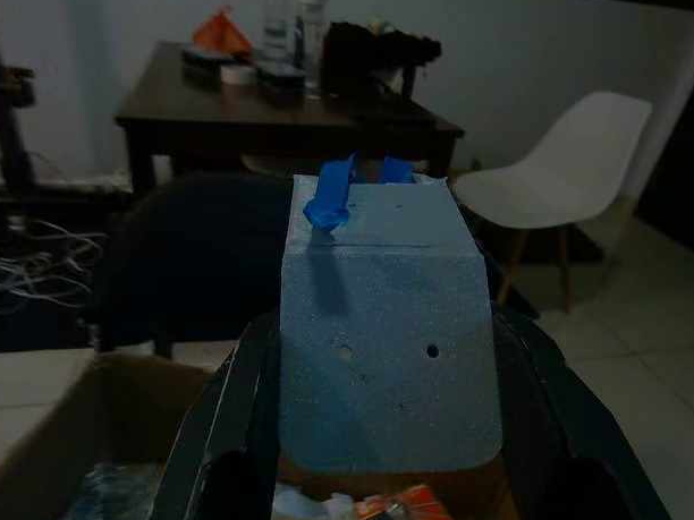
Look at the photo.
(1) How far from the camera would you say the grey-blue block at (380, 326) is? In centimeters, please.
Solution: 9.3
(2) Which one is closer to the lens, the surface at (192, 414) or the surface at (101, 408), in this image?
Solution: surface at (192, 414)
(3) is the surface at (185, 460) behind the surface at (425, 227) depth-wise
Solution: no
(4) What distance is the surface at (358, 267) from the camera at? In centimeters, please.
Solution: 9.4
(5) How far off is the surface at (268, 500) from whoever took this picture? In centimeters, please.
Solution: 8.1
